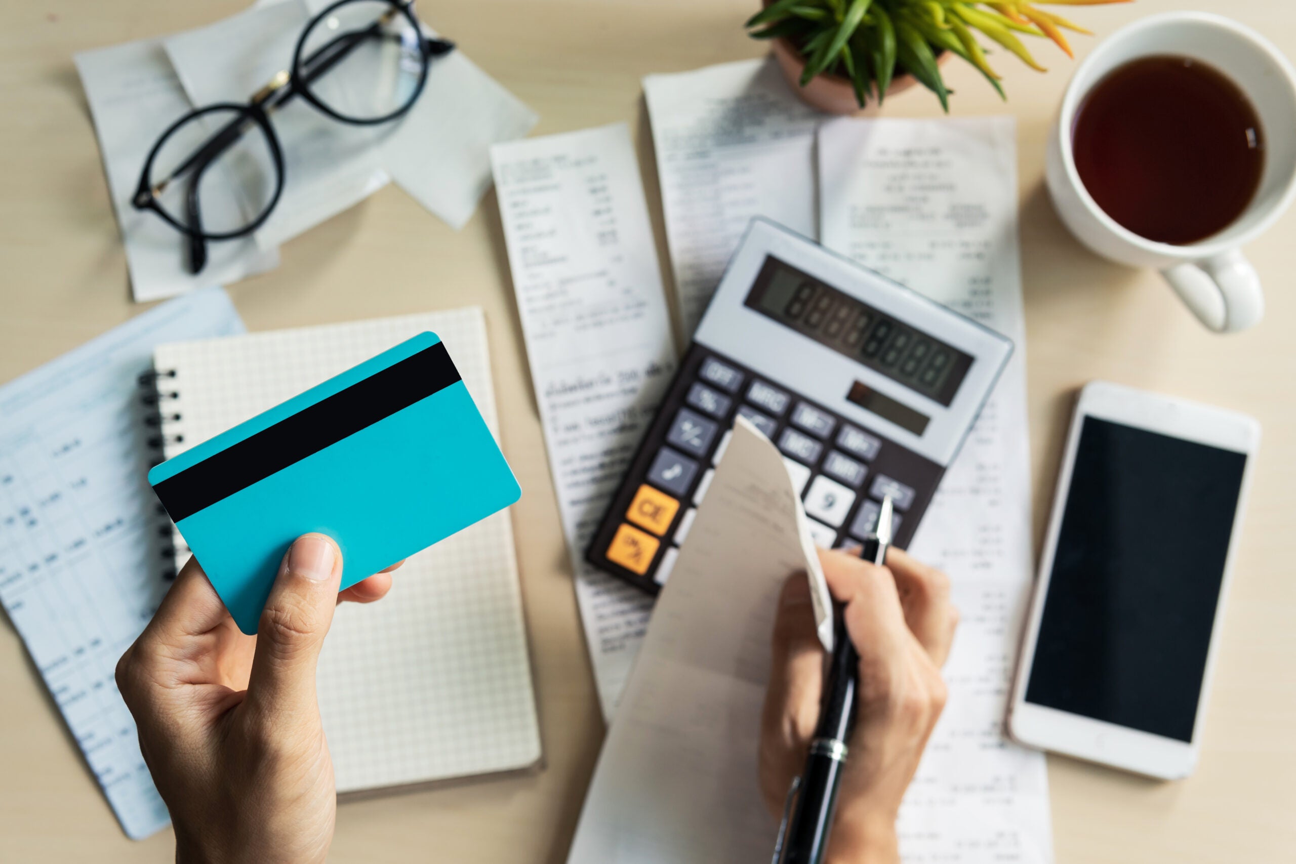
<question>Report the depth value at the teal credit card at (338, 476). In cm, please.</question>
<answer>Approximately 30.0cm.</answer>
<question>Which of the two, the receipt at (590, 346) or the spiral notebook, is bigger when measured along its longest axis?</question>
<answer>The receipt.</answer>
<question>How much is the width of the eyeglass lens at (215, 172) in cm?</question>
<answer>Approximately 4.8cm.</answer>
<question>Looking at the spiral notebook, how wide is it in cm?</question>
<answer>Approximately 11.9cm.</answer>
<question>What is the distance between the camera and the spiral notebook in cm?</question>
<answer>Approximately 40.5cm.</answer>
